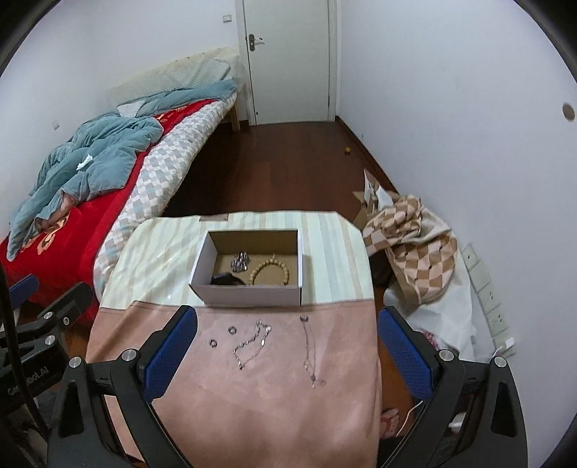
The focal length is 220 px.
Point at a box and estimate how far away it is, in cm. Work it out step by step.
Location: (219, 246)
Endpoints: (246, 230), (247, 307)
Size in pixels = √((247 − 246)² + (307 − 230)²) = 77 px
True size ≈ 14.0 cm
Distance = focal length × true size / size in pixels = 220 × 14.0 / 77 = 40.0 cm
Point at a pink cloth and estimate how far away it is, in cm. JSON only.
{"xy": [263, 415], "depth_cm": 25.7}
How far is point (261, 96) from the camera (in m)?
1.896
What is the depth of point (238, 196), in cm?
132.3
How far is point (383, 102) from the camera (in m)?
1.080
